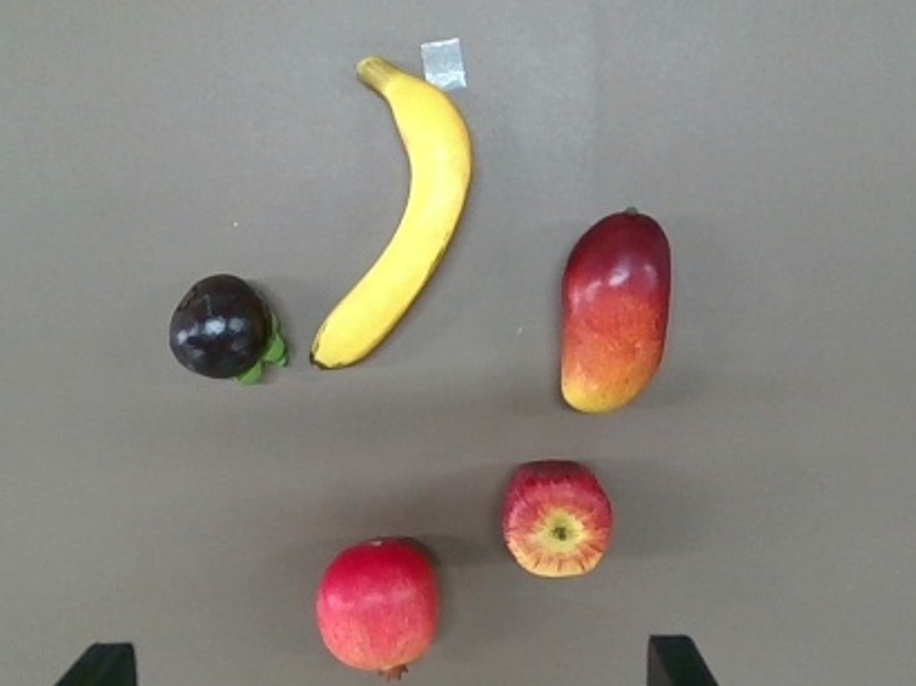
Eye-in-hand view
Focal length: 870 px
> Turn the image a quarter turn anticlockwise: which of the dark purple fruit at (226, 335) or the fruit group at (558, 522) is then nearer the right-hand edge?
the fruit group
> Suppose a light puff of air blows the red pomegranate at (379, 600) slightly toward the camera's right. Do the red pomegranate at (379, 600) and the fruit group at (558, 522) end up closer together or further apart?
closer together
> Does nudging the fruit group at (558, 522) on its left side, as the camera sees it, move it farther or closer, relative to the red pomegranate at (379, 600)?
farther
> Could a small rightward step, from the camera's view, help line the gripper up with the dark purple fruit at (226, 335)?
no
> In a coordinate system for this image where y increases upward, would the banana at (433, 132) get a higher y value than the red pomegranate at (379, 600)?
yes
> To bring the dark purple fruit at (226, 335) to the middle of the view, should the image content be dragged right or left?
right
